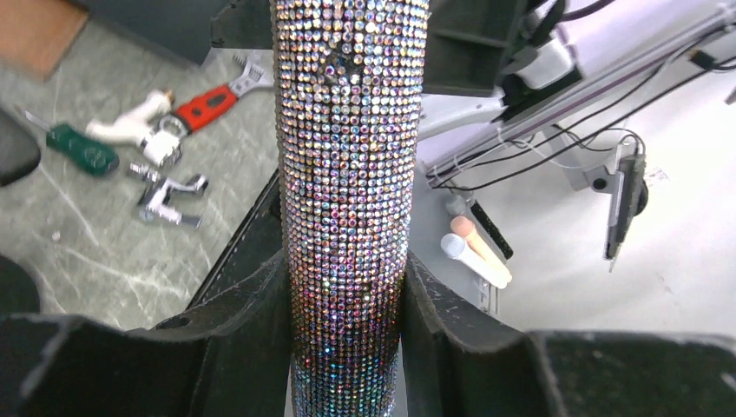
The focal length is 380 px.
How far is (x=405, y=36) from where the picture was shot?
0.277 ft

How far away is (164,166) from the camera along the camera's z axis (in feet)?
1.387

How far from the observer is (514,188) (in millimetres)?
1077

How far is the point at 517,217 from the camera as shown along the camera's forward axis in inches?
45.68

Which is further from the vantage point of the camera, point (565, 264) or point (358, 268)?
point (565, 264)

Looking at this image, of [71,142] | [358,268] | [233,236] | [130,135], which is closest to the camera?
[358,268]

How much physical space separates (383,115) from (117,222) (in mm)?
388

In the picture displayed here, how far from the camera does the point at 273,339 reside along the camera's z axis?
9.3 cm

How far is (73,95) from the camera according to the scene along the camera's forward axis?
0.395m

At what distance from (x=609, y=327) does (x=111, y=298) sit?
159.2 cm

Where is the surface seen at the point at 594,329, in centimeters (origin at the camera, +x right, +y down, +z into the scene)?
(87.2, 45.3, 141.9)

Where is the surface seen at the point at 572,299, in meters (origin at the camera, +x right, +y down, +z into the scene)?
(0.751, 0.323, 1.360)

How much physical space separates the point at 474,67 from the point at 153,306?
14.44 inches

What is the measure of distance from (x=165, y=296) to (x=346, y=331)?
344 millimetres

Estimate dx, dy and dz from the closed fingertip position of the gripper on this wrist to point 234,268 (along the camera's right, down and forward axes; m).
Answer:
(-0.152, 0.052, 0.297)

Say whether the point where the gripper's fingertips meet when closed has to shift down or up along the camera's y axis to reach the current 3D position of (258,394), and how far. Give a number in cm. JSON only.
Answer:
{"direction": "down", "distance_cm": 2.3}

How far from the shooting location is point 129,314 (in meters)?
0.355

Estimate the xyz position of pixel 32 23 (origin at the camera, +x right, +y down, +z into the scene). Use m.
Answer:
(-0.345, -0.193, 0.383)

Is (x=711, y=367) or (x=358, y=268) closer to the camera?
(x=711, y=367)

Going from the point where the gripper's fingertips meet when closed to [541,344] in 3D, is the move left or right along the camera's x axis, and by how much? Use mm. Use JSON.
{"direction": "right", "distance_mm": 22}

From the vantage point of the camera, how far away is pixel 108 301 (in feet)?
1.138

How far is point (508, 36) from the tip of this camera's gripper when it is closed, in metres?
0.123

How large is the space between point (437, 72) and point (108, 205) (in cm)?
36.9

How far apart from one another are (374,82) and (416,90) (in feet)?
0.045

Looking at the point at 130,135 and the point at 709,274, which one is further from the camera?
the point at 709,274

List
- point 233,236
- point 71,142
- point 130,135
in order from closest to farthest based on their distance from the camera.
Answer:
1. point 71,142
2. point 130,135
3. point 233,236

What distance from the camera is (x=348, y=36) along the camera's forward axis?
3.14 inches
